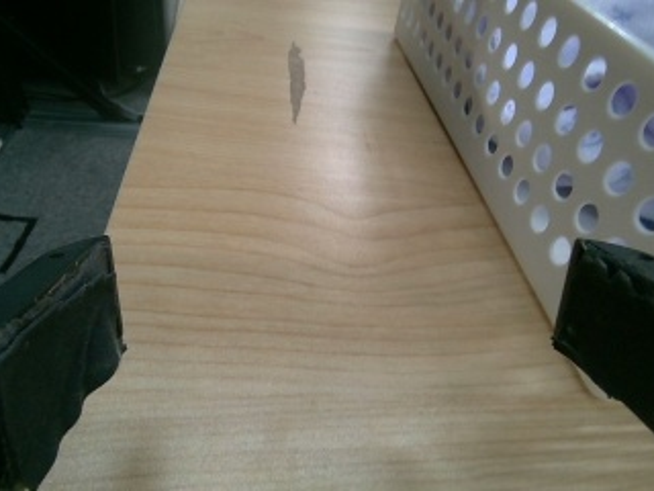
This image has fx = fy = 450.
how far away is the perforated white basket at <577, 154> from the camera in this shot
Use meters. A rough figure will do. 0.14 meters
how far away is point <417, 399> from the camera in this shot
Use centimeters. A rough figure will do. 13 centimeters
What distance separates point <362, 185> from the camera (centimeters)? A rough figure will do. 19 centimeters
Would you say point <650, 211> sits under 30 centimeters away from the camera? yes
